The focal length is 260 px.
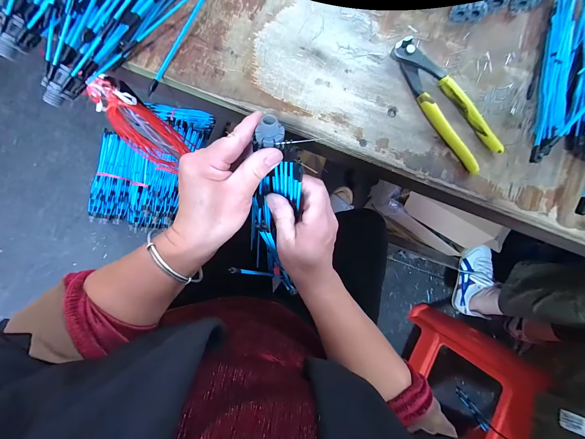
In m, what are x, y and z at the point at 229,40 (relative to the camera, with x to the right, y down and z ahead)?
(-0.068, -0.192, 0.276)

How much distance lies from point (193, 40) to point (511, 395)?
94.6 cm

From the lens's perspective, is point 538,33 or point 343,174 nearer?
point 538,33

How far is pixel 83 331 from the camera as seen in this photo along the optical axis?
0.21 metres

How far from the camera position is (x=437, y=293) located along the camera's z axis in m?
1.10

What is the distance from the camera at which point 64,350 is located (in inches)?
8.02

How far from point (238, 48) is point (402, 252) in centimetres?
101.5

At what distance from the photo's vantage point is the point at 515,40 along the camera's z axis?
32.2 cm

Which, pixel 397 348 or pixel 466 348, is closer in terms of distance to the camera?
pixel 466 348

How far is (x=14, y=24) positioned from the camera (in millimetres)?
228

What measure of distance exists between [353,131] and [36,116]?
4.325 ft

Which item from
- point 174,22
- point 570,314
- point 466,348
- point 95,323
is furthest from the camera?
point 466,348

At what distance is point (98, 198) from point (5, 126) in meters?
0.53

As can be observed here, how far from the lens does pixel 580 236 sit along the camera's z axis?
30.9 centimetres

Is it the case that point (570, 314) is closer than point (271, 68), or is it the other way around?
point (271, 68)

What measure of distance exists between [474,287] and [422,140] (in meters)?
0.80

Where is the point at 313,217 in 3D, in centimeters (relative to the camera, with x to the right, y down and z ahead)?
(2.0, -0.2, 24.0)

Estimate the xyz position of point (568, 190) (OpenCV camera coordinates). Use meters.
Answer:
(0.327, -0.034, 0.305)

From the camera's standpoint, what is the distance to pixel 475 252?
0.91 meters

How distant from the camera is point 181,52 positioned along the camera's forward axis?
269mm

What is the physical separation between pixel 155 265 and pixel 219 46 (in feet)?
0.77

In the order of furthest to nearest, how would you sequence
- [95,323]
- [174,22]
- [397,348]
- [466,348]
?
[397,348] → [466,348] → [174,22] → [95,323]

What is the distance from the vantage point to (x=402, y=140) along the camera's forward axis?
11.34 inches
